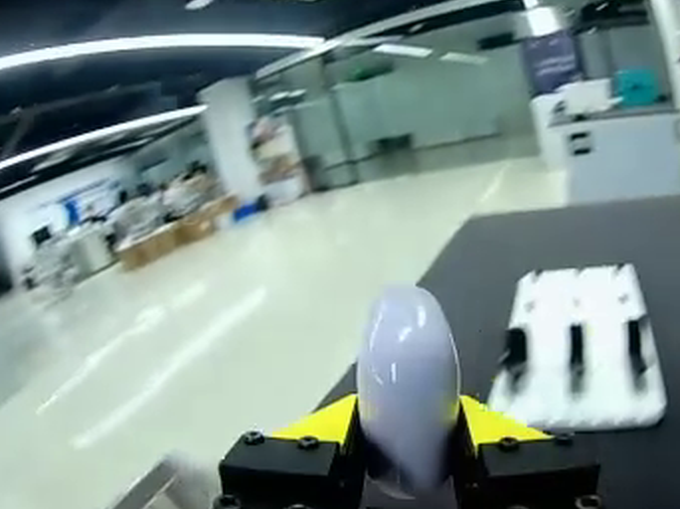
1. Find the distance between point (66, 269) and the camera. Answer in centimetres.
555.6 cm
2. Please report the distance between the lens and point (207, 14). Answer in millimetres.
3607 mm
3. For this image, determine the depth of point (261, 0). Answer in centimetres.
364.6 cm
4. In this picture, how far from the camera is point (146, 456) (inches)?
64.6 in
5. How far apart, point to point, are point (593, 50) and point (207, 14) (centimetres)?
427.0 cm
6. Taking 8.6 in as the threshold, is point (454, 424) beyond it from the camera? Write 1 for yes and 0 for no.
0
